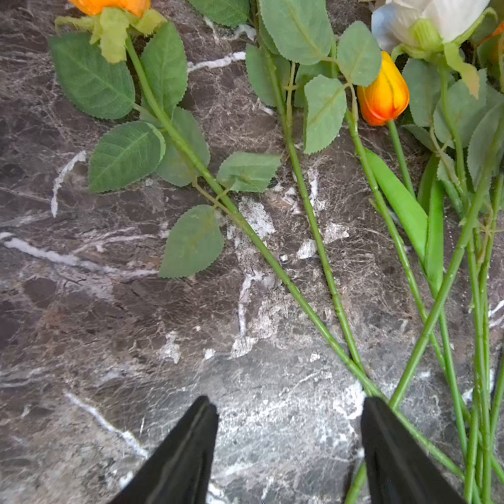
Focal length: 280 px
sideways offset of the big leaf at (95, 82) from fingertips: 12 cm to the left.
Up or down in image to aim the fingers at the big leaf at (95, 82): Up.
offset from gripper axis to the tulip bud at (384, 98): 7 cm to the right and 9 cm up.
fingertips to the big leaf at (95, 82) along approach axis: 14 cm.
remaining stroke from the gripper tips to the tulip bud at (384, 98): 16 cm.
